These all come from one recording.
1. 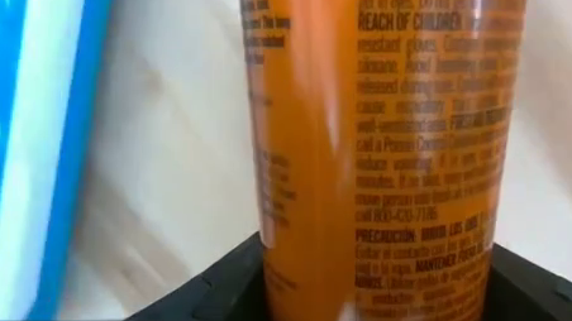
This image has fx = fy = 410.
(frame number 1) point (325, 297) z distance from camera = 6.4 centimetres
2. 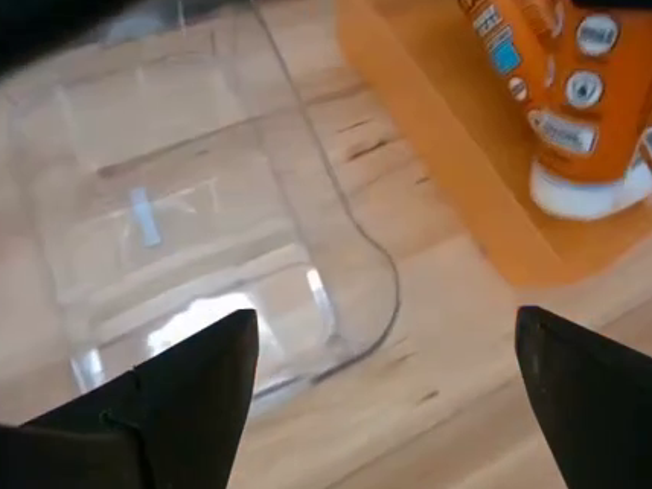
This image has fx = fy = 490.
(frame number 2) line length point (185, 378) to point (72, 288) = 25.6 centimetres
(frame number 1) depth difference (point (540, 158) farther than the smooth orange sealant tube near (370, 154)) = 13.3 centimetres
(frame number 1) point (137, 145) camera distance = 20.5 centimetres
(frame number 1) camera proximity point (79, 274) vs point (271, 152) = point (271, 152)
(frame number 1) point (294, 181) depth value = 6.2 centimetres
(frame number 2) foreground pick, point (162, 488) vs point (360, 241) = point (162, 488)
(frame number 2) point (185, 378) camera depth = 7.2 centimetres
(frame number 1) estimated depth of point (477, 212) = 6.2 centimetres
